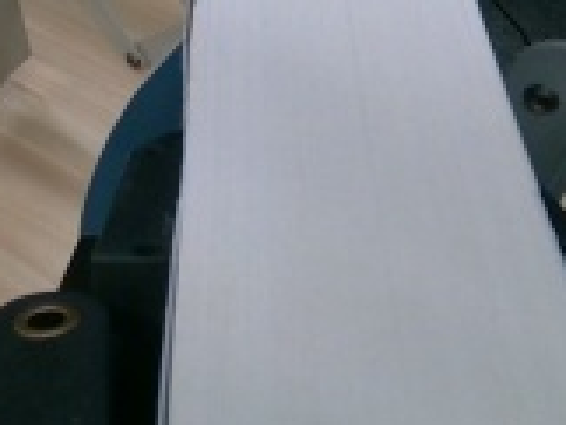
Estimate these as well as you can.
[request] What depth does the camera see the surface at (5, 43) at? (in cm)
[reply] about 34.6 cm
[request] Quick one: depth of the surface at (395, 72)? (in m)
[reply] about 0.087 m
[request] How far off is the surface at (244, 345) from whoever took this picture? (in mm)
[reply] about 70 mm
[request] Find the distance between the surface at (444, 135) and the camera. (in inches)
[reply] about 3.3 in
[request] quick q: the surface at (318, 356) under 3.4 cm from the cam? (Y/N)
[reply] N
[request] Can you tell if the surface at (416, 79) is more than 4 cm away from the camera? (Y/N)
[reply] Y
